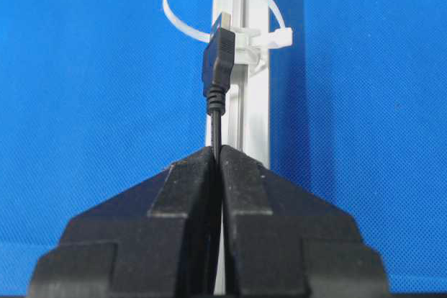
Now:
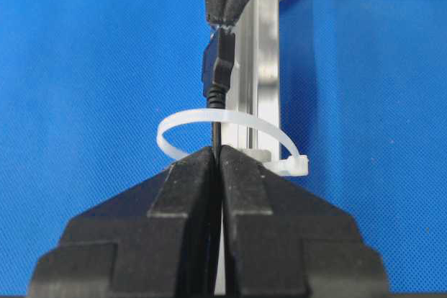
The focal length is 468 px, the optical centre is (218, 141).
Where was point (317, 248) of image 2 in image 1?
on the gripper
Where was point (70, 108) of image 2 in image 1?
[84, 8]
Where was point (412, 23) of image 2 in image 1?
out of view
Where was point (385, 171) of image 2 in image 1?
[362, 59]
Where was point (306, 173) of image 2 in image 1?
[291, 42]
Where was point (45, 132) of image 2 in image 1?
[63, 28]
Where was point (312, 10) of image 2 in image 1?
out of view
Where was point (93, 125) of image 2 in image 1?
[106, 22]
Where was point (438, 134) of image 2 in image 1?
[410, 29]
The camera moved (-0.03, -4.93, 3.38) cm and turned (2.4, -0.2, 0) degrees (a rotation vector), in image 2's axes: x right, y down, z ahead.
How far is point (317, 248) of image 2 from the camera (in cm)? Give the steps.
Match in image 1: it moves with the camera, so can't triangulate
Depth ≈ 8.0 cm
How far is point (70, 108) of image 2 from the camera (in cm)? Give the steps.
Match in image 1: (84, 8)
Lens distortion: small
Corrected for the turn = (84, 8) rotated by (-2.4, 0.2, 0) degrees = (87, 29)
Shift in y = 29 − 108 = -79 px
Pixels from centre = 29 − 141 = -112 px
Depth = (focal length × move down − pixels from centre × move ahead) / shift = (468 × (-4.93) − (-112) × 3.38) / (-79) = (-2307.24 − (-378.56)) / (-79) = -1928.68 / (-79) = 24.4 cm
